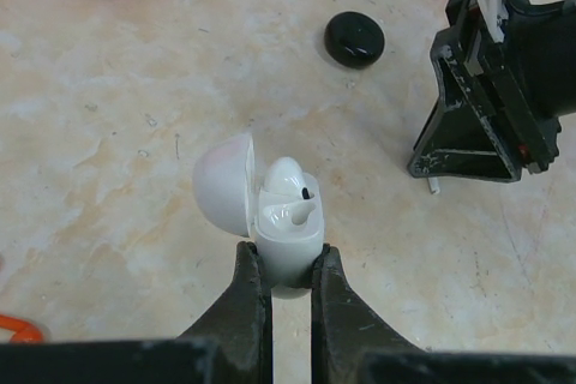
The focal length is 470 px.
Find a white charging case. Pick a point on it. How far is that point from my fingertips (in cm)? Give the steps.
Where the fingertips would meet: pixel (297, 258), depth ≈ 14.9 cm
White charging case: pixel (276, 211), depth ≈ 13.6 cm
Forward = object depth − fingertip depth = 13.6 − 14.9 = -1.3 cm
Right of the fingertips ≈ -0.6 cm
Down from the fingertips ≈ -1.5 cm
Straight-line distance = √(forward² + right² + down²) = √((-1.3)² + (-0.6)² + (-1.5)²) = 2.1 cm
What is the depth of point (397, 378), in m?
0.034
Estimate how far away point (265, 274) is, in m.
0.122
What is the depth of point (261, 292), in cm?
10.4
